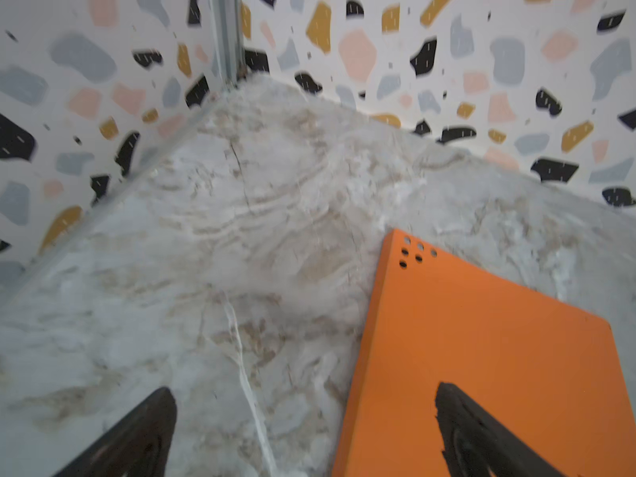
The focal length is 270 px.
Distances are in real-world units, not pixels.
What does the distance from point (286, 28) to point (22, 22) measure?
0.996ft

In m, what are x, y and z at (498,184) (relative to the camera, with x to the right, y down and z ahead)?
(0.249, -0.069, 0.390)

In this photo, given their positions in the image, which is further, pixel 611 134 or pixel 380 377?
pixel 611 134

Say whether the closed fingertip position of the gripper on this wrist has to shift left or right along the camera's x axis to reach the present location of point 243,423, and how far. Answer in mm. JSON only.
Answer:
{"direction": "left", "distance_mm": 48}

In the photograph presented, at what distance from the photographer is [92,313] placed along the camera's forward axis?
20.7 centimetres

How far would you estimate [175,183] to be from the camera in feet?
0.965

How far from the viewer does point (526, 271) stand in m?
0.309

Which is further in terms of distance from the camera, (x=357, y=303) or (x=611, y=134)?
(x=611, y=134)

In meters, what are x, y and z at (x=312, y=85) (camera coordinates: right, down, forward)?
(-0.011, -0.237, 0.457)

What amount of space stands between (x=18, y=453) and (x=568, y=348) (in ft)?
1.455

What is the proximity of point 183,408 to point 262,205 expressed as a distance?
0.190m

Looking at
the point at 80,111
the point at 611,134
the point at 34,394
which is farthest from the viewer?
the point at 611,134

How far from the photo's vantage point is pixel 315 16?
389 millimetres

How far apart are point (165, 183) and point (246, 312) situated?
0.171 m

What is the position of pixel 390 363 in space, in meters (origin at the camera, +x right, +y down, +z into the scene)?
(0.058, 0.095, 0.214)

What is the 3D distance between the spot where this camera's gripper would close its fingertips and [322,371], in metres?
0.131

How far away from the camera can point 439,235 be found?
31.6cm

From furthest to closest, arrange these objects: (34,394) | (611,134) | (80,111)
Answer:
(611,134) → (80,111) → (34,394)

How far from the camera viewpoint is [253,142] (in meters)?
0.352

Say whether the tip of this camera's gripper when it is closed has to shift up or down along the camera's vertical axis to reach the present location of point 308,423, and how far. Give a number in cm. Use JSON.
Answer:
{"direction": "down", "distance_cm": 7.3}

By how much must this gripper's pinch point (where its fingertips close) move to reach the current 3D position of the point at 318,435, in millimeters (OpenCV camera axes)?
(6, 79, 97)

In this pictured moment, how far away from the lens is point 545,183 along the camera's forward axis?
44.6cm

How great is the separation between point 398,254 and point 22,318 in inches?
12.81

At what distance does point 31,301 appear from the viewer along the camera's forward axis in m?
0.205

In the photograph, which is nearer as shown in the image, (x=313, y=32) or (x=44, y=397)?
(x=44, y=397)

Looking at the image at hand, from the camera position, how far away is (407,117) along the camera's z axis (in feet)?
1.461

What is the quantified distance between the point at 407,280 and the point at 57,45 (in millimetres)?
378
